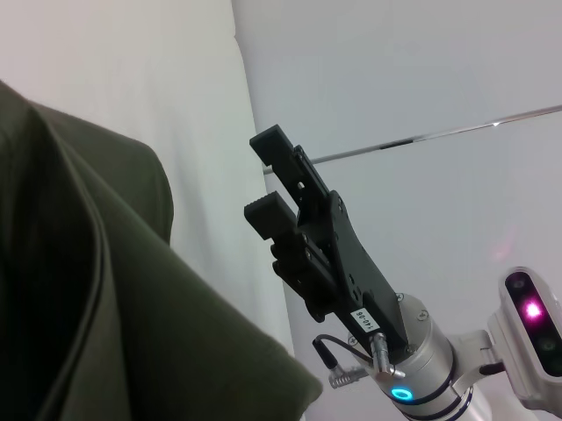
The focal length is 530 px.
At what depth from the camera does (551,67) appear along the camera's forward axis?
0.625m

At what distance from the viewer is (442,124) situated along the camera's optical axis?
2.140 feet

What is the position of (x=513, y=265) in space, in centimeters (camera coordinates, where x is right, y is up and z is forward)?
(27.6, -6.0, 62.6)

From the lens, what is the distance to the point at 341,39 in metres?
0.689

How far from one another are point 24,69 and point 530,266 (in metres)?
0.574

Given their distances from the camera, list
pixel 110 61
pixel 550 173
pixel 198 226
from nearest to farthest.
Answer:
pixel 110 61, pixel 198 226, pixel 550 173

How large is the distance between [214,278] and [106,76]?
182mm

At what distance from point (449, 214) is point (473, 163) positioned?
6.7 cm

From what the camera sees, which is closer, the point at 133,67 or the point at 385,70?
the point at 133,67

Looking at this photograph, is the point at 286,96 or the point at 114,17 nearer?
the point at 114,17

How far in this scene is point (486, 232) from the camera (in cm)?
63.4

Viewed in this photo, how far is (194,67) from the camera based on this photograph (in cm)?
48.5

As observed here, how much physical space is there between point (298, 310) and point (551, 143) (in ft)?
1.181

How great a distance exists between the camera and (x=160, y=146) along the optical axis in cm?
36.6

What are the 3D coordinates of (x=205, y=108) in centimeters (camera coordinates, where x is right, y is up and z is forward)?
(-6.4, 9.8, 49.6)

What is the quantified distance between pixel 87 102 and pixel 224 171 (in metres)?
0.243

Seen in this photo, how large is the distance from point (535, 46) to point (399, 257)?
11.51 inches

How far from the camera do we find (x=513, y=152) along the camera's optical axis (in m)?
0.631

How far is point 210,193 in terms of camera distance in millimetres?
458

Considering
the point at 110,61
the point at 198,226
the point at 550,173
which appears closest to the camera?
the point at 110,61

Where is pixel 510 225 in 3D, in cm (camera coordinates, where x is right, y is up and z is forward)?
(27.5, -1.4, 62.9)

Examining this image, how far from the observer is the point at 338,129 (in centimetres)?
68.3

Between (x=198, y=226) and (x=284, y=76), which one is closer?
(x=198, y=226)
